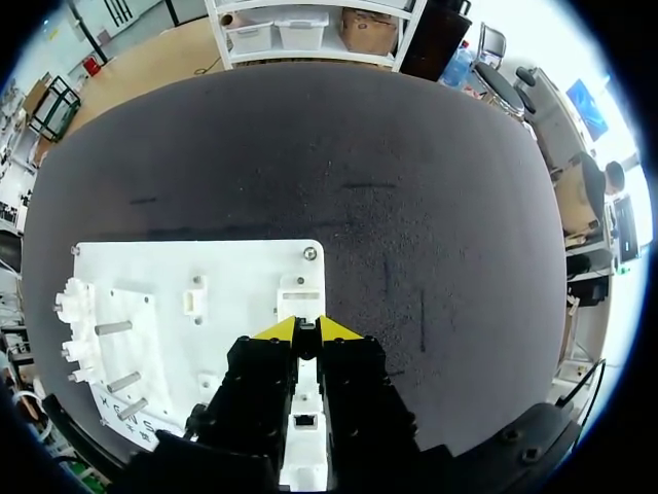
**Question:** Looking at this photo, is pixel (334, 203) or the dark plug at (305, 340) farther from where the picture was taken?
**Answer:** Pixel (334, 203)

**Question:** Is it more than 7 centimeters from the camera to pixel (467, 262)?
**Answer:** Yes

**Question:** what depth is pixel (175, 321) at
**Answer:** 13.7 centimeters

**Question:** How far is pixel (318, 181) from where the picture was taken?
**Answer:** 17.3 centimeters

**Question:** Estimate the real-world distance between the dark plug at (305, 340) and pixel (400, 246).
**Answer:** 11.1 centimeters

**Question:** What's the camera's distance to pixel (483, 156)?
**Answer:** 19.5 centimeters

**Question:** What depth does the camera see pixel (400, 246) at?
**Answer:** 16.8 centimeters

